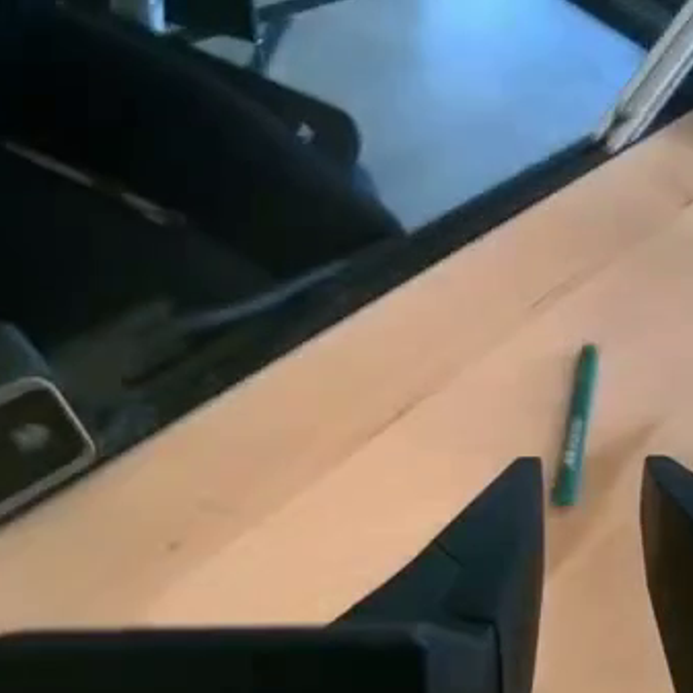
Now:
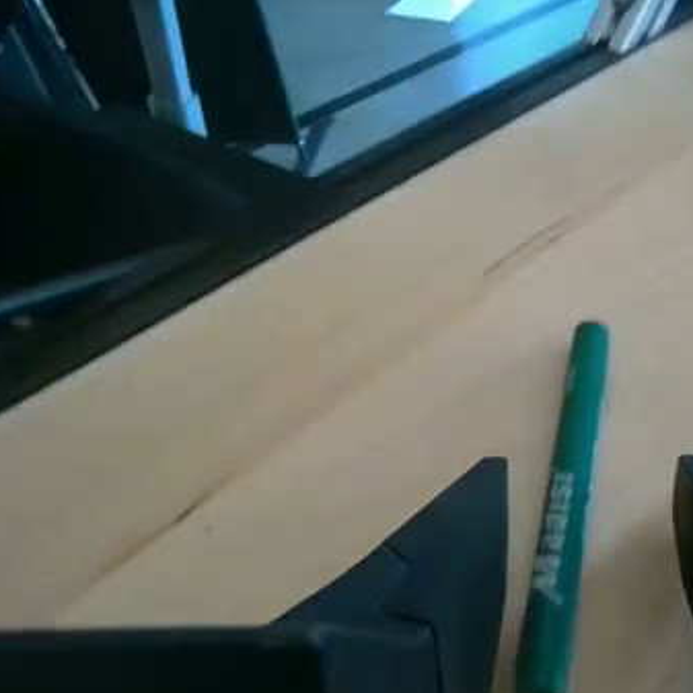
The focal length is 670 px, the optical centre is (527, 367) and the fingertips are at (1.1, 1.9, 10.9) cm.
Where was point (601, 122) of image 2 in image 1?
[597, 209]
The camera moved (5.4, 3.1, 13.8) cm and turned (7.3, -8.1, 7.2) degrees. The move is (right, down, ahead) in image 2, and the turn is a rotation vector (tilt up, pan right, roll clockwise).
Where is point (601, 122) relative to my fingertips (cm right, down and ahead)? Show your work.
In image 1: (597, 209)
Lens distortion: small
Without the rotation = (597, 209) rotated by (-7.3, 8.1, -7.2) degrees = (677, 281)
Shift in y = 281 − 122 = 159 px
Pixels from centre = 281 − 367 = -86 px
Depth = (focal length × move down − pixels from centre × move ahead) / shift = (670 × 3.1 − (-86) × 13.8) / 159 = (2077 − (-1186.8)) / 159 = 3263.8 / 159 = 20.5 cm
Right of the camera = (x − centre x) × depth / focal length = (601 − 527) × 20.5 / 670 = 2.3 cm
Down from the camera = (y − centre y) × depth / focal length = (122 − 367) × 20.5 / 670 = -7.5 cm
Offset = (right, down, depth) − fingertips = (2.3, -7.5, 20.5) − (1.1, 1.9, 10.9) = (1.2, -9.4, 9.6) cm
Between the fingers? no
